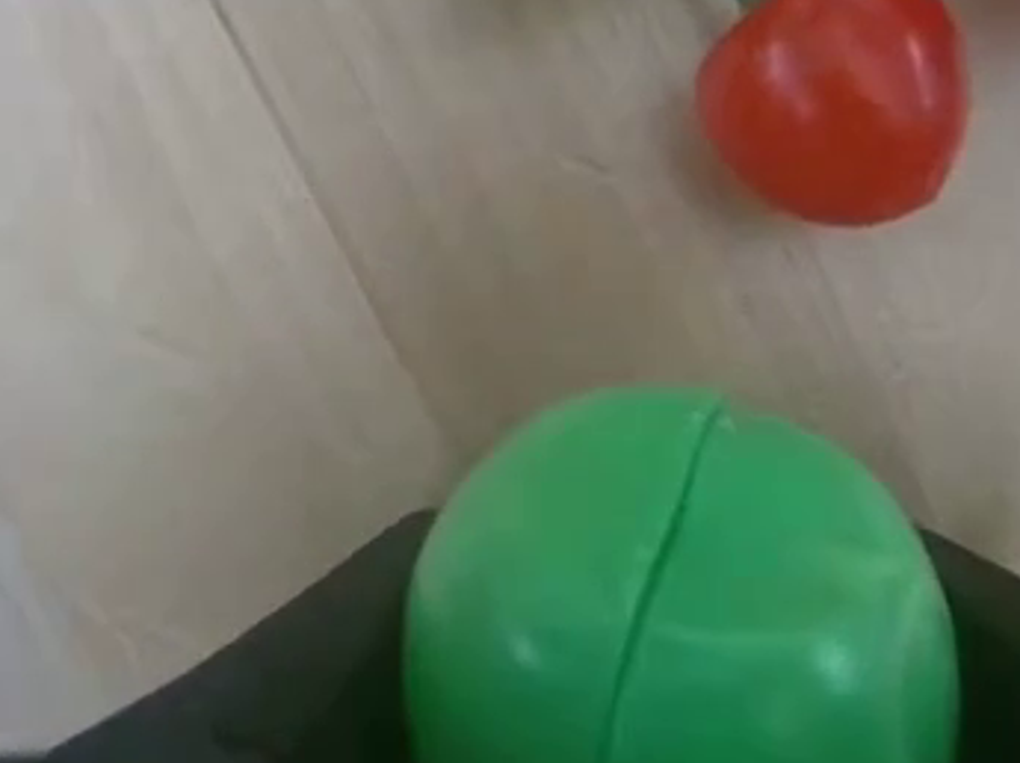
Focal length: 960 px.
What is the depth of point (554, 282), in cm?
10.9
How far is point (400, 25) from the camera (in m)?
0.104
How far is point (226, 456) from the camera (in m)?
0.110
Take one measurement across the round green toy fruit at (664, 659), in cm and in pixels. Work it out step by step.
Actual size ≈ 4.4 cm
Edge pixels: (406, 659), (953, 659)
Size in pixels = 953 - 406 = 547 px
